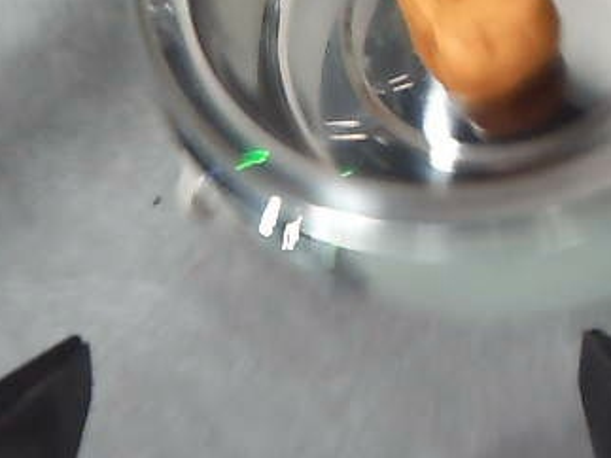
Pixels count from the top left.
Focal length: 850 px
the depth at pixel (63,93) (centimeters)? 46.9
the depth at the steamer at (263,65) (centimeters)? 32.8
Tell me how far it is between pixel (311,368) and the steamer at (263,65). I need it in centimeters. 13.5
